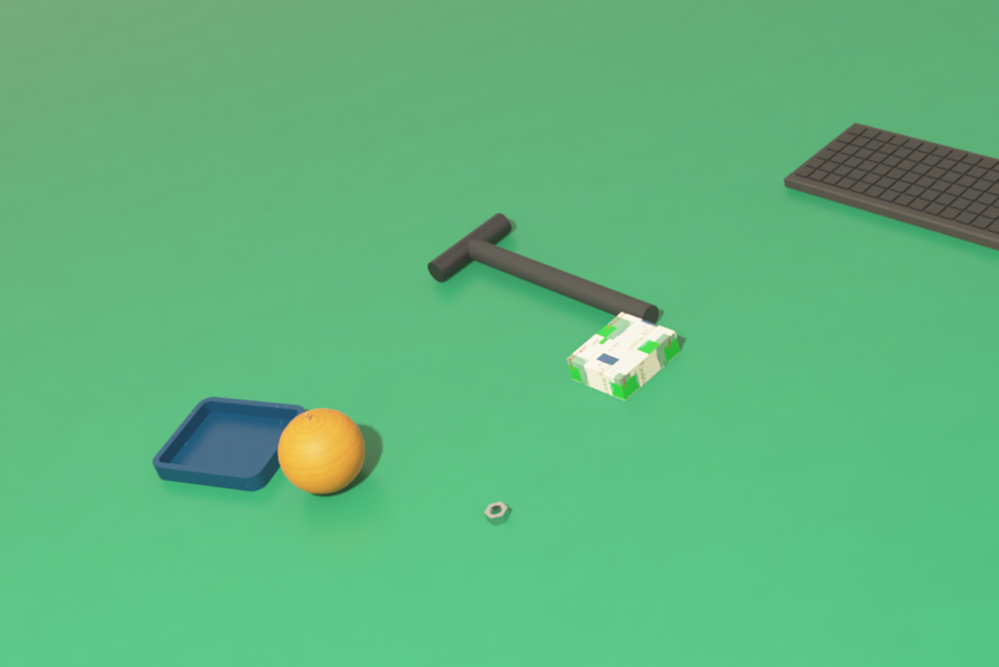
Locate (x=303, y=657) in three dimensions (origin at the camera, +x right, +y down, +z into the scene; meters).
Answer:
(-0.170, 0.282, 1.375)

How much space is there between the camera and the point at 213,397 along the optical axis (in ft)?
5.560

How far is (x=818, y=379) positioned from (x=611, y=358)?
20.2 cm

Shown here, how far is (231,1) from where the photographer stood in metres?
2.651

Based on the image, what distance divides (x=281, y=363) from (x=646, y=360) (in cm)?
43.4

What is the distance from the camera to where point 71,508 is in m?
1.632

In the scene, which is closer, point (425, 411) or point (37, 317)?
point (425, 411)

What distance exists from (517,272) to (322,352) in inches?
9.17

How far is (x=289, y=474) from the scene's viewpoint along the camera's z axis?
1517 mm

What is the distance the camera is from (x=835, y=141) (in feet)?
5.893

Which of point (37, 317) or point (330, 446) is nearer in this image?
point (330, 446)

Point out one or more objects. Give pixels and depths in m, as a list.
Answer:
- hammer (533, 271): 1.728 m
- tray (226, 444): 1.649 m

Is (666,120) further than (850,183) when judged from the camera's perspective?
Yes

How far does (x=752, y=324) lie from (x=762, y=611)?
1.274ft

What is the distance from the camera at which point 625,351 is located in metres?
1.564

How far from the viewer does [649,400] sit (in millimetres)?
1538

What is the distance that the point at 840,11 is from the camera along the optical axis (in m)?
2.081

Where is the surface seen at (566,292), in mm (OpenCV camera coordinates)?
(72, -44, 1695)
